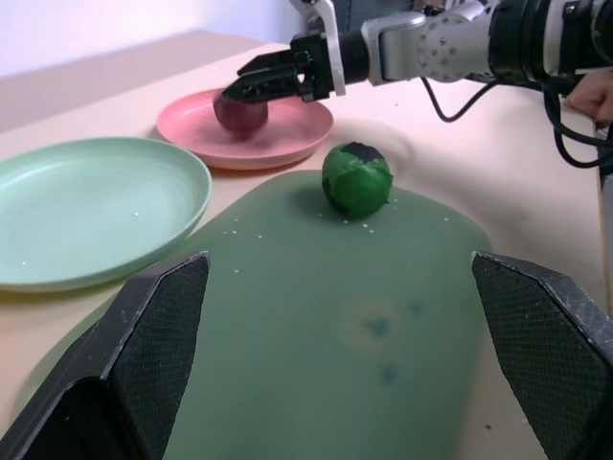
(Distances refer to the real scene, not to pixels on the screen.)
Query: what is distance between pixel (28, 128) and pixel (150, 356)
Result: 49.7 cm
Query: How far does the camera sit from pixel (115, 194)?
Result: 32.6 cm
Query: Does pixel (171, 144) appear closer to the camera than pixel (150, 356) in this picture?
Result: nope
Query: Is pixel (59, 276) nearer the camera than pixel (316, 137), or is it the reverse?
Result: pixel (59, 276)
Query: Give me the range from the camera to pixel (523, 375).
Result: 7.8 cm
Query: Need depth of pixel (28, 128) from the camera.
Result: 43.8 cm
